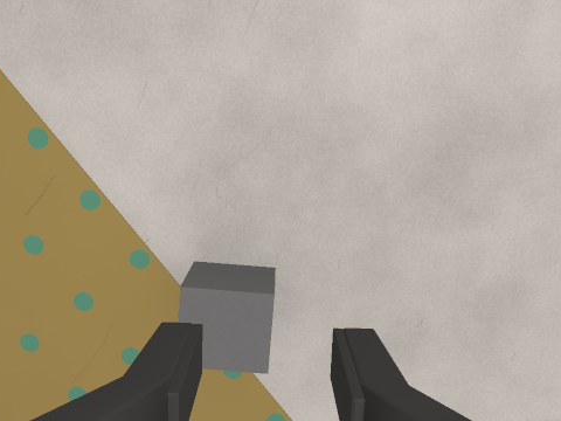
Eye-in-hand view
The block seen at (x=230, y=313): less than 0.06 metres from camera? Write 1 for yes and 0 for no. 0
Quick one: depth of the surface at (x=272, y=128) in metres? 0.163 metres from the camera.
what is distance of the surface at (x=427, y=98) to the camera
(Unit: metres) Close to 0.161 metres.
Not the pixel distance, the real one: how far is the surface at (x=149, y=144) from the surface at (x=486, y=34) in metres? Looks like 0.110 metres.
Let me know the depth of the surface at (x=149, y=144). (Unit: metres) 0.164 metres, roughly.
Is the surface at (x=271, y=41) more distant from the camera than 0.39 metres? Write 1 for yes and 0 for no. 0
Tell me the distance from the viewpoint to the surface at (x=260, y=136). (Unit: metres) It's about 0.164 metres away.
